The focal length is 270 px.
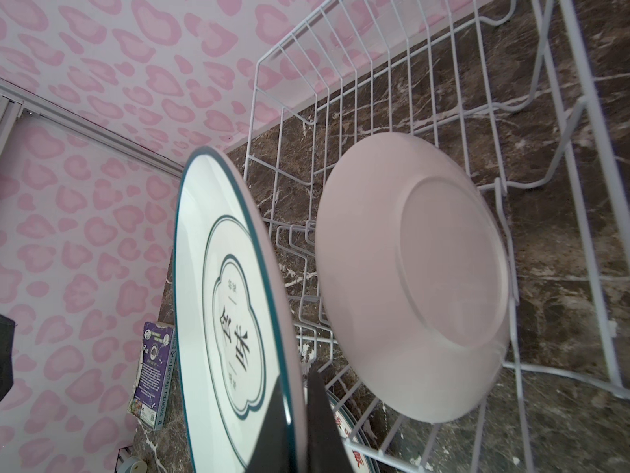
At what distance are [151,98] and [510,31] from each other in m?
0.626

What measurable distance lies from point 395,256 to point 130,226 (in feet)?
2.587

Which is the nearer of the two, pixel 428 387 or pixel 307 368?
pixel 428 387

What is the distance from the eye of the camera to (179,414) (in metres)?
0.516

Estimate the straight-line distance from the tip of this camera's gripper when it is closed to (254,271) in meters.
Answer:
0.046

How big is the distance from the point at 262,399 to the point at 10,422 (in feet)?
2.563

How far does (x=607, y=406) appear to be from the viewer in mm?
202

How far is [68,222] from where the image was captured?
0.604 meters

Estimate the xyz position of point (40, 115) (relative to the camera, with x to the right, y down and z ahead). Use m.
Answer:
(-0.643, -0.265, 0.572)

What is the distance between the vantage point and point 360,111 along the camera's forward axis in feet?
1.358

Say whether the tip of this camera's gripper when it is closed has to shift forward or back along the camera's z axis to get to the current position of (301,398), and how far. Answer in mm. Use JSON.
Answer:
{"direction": "back", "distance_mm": 28}

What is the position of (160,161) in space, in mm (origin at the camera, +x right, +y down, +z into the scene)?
(-467, -210, 765)

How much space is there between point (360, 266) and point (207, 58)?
48.6cm

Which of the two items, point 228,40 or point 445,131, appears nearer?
point 445,131

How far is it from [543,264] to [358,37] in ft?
1.226

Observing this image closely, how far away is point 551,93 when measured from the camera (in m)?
0.270

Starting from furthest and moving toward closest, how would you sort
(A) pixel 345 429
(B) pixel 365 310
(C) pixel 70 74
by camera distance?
(C) pixel 70 74
(A) pixel 345 429
(B) pixel 365 310

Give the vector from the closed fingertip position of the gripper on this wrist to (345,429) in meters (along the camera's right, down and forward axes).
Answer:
(0.040, 0.144, 0.193)

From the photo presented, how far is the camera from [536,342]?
0.232 meters

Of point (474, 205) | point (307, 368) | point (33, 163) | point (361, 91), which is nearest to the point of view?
point (474, 205)

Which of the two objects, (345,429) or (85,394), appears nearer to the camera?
(345,429)

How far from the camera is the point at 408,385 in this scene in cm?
16.1

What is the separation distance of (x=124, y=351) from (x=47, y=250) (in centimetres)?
29.9

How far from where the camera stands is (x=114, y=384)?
647 millimetres

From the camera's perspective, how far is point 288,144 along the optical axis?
1.674 ft

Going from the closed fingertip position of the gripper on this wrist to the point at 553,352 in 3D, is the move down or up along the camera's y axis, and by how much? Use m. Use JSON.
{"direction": "down", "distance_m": 0.036}

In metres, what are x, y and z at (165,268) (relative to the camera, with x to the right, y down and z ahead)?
(-0.459, 0.091, 0.773)
